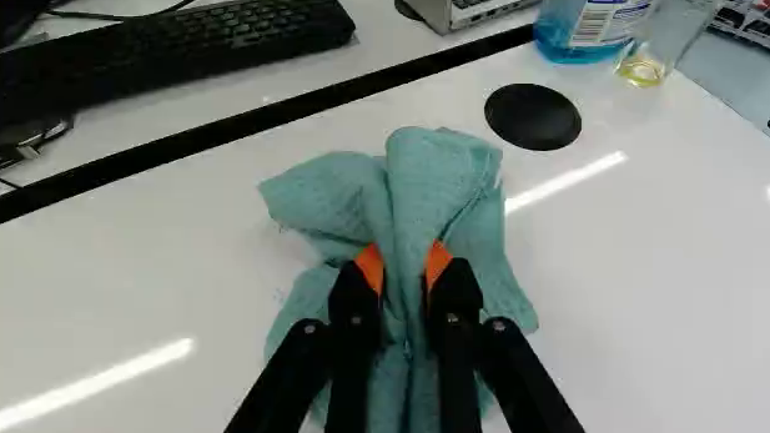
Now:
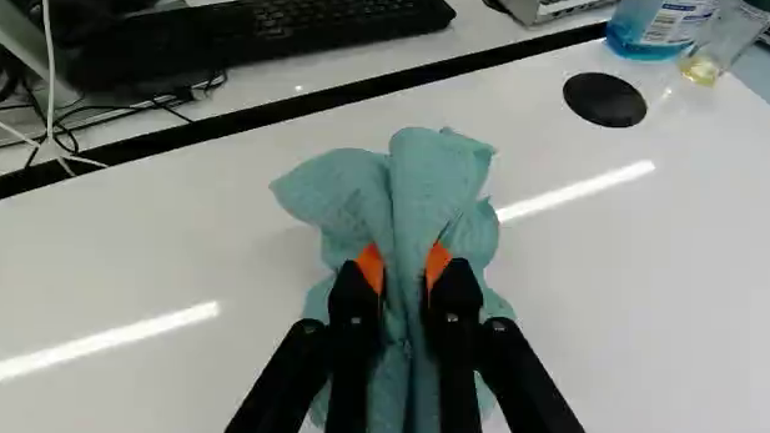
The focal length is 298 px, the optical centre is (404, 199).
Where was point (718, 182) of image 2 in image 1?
[671, 210]
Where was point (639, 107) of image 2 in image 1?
[573, 122]
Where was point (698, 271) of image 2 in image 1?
[653, 338]
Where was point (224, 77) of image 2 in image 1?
[67, 126]
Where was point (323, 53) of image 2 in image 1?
[197, 83]
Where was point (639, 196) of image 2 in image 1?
[576, 239]
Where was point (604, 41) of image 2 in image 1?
[532, 46]
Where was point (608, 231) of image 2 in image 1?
[537, 293]
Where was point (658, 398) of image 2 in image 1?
out of view
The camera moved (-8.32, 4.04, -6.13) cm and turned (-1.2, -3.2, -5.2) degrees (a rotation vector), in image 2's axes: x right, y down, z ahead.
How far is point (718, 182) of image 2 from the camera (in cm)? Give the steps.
In image 1: (671, 210)
Lens distortion: too large to triangulate
Depth by eye ≈ 28.5 cm
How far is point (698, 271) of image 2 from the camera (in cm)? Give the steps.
In image 1: (653, 338)
Lens distortion: small
Without the rotation = (653, 338) rotated by (1.2, 3.2, 5.2) degrees = (666, 361)
Disparity in y = 361 − 271 = 90 px
Pixels from centre = 361 − 199 = 162 px
Depth = (focal length × move down − pixels from centre × move ahead) ÷ disparity = (298 × 4.04 − 162 × (-6.13)) ÷ 90 = (1203.92 − (-993.06)) ÷ 90 = 2196.98 ÷ 90 = 24.4 cm
